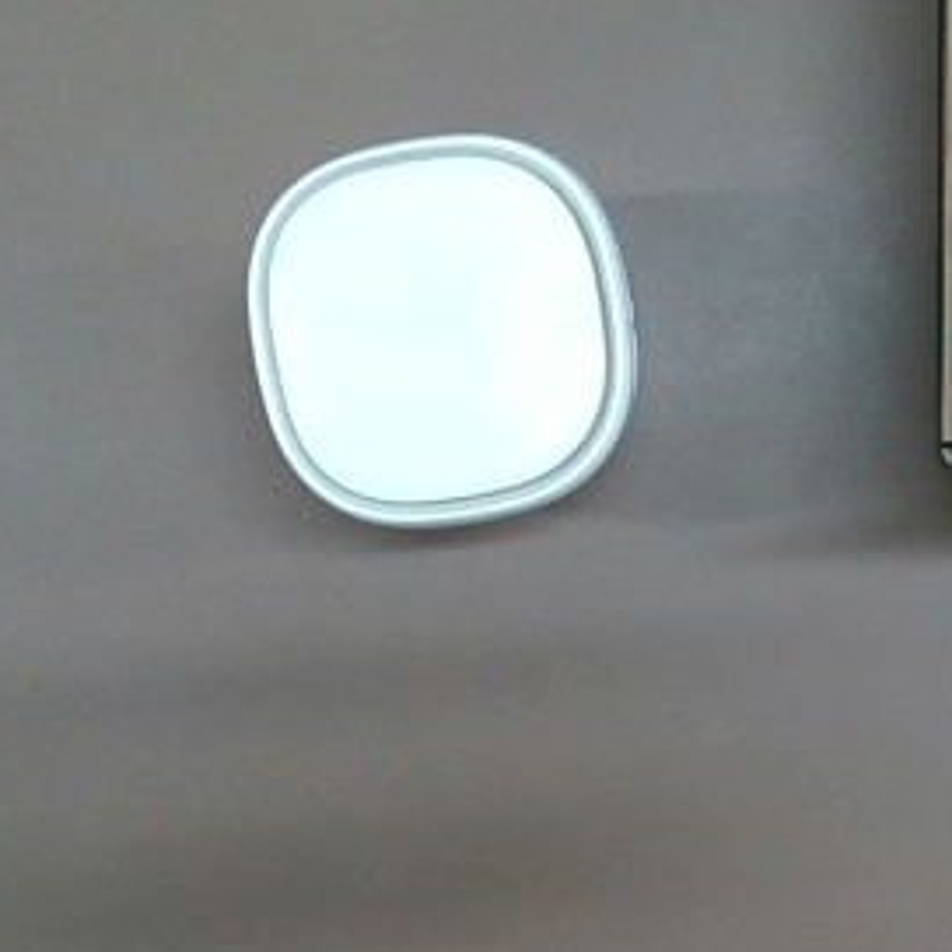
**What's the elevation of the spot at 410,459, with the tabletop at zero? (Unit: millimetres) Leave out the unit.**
137

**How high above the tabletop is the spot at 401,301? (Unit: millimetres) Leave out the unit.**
136

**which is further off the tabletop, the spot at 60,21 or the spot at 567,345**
spot at 567,345

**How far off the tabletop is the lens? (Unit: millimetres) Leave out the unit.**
613

